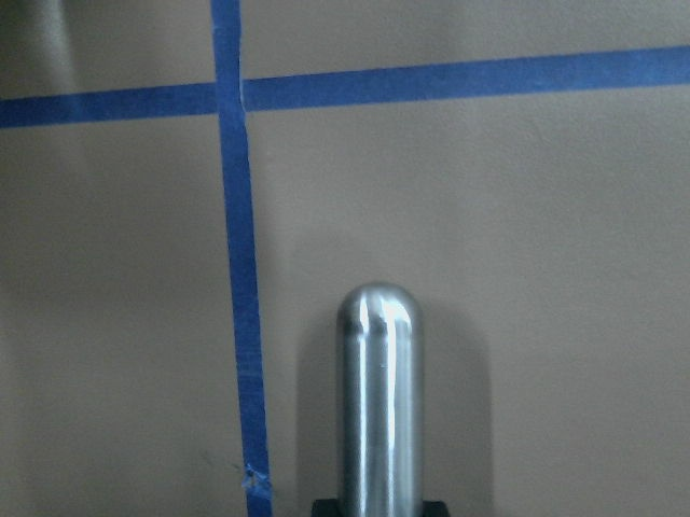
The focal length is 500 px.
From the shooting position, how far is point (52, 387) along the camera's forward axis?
0.636 ft

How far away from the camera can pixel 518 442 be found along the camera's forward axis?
15.8cm

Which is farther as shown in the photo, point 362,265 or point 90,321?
point 90,321

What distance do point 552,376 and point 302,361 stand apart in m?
0.08

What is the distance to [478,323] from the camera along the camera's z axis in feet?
0.51

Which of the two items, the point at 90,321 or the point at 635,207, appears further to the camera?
the point at 90,321

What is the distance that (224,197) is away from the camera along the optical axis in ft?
0.54

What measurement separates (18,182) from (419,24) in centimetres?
15.0

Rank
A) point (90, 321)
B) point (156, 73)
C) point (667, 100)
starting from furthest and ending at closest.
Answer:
1. point (90, 321)
2. point (156, 73)
3. point (667, 100)

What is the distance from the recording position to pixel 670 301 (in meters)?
0.14

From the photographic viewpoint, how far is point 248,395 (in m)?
0.18

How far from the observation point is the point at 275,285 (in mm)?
167

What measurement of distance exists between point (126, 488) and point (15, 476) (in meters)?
0.05

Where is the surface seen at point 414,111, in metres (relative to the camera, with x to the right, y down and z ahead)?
(0.020, -0.044, 0.148)

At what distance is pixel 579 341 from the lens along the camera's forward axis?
0.15 meters

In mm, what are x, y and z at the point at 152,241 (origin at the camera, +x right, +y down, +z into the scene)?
(-67, -7, 174)

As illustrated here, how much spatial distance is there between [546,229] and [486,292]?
0.03 m

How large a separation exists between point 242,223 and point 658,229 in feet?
0.41

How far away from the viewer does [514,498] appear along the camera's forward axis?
0.530ft

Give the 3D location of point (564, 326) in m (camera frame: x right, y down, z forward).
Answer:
(0.065, 0.020, 0.149)

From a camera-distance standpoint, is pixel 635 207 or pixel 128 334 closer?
pixel 635 207

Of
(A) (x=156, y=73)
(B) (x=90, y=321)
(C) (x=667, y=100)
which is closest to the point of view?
(C) (x=667, y=100)

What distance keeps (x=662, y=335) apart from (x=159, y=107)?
6.69 inches
